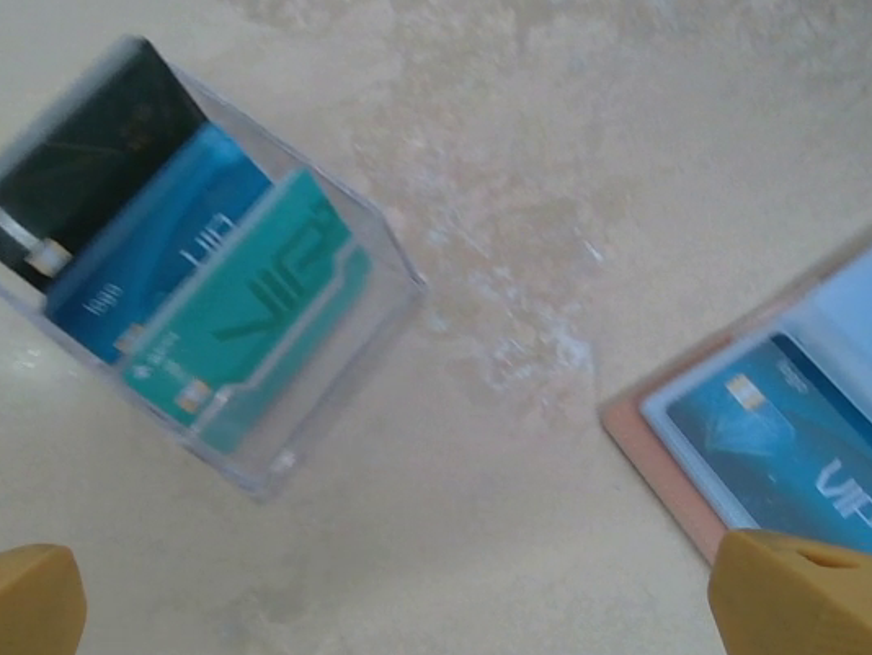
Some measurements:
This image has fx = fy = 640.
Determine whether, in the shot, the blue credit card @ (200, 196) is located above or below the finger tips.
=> The blue credit card @ (200, 196) appears above the finger tips in the shot.
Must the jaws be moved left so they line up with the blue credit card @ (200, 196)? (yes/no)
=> Yes
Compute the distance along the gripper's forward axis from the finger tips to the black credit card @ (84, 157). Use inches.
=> Moving straight along its axis, the tool tip reaches the level of the black credit card @ (84, 157) after 6 inches.
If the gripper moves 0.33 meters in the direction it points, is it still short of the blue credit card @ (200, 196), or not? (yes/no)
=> No
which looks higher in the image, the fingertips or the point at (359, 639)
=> The fingertips are higher in the image.
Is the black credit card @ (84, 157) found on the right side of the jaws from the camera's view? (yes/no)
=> No
